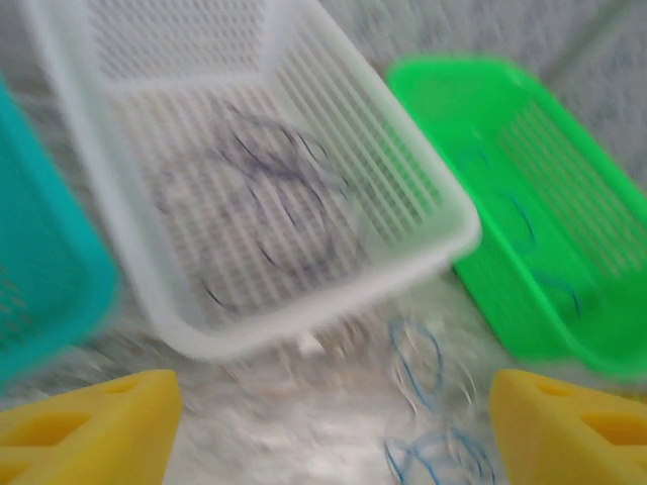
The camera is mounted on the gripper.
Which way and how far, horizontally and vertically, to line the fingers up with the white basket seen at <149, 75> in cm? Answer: Left by 19 cm / up by 5 cm.
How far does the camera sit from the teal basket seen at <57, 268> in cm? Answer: 24 cm.
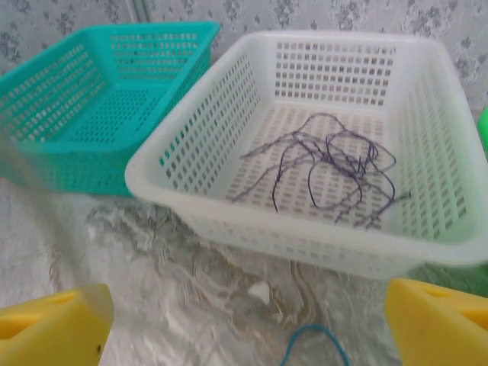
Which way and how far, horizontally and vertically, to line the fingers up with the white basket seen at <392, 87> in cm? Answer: Right by 21 cm / up by 2 cm.
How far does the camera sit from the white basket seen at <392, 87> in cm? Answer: 42 cm.
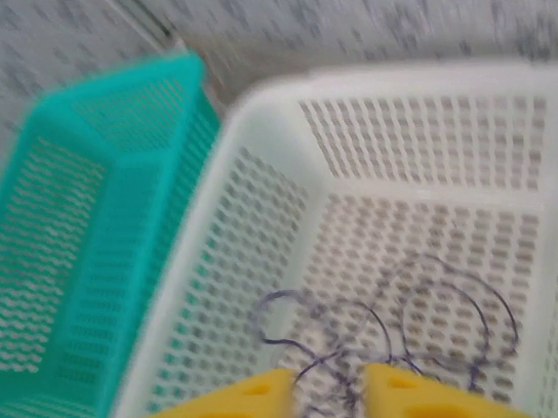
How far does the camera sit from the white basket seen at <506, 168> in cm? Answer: 27 cm.
